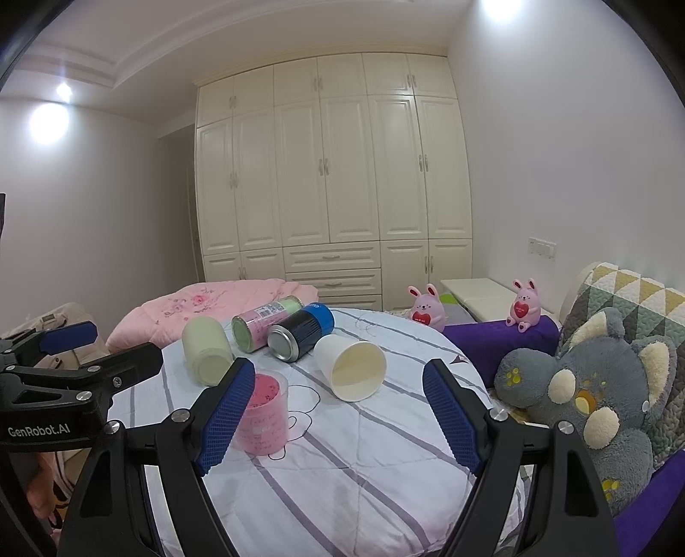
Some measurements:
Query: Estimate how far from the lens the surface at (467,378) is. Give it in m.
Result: 0.3
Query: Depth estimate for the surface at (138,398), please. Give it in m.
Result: 0.3
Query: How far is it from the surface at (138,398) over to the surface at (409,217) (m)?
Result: 2.1
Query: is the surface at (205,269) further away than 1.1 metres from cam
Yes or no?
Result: yes
